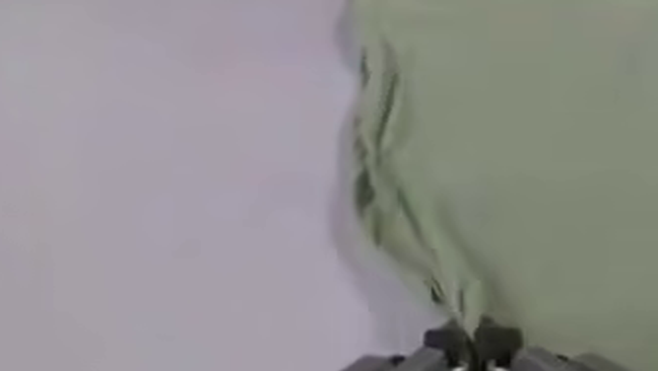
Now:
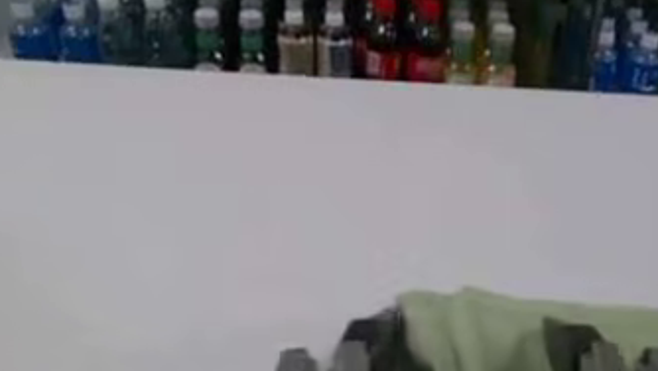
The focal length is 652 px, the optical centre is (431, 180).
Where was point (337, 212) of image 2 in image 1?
[318, 10]
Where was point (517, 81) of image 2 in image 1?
hidden
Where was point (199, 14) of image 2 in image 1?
out of view
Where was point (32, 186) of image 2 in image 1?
out of view
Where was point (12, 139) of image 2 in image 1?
out of view
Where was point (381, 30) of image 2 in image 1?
out of view
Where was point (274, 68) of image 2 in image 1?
out of view
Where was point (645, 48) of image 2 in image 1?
out of view
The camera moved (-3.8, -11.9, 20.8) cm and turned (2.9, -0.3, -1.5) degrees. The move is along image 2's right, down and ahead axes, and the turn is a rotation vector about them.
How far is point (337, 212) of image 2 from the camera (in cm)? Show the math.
In image 1: (318, 10)
Lens distortion: small
Corrected for the turn = (318, 10) rotated by (-2.9, 0.3, 1.5) degrees = (327, 42)
Disparity in y = 42 - 212 = -170 px
Pixels from centre = 42 - 180 = -138 px
Depth = (focal length * move down - pixels from centre * move ahead) / disparity = (652 * (-11.9) - (-138) * 20.8) / (-170) = (-7758.8 - (-2870.4)) / (-170) = -4888.4 / (-170) = 28.8 cm
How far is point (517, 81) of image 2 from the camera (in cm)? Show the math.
In image 1: hidden, so can't triangulate
Depth by eye ≈ 117.7 cm
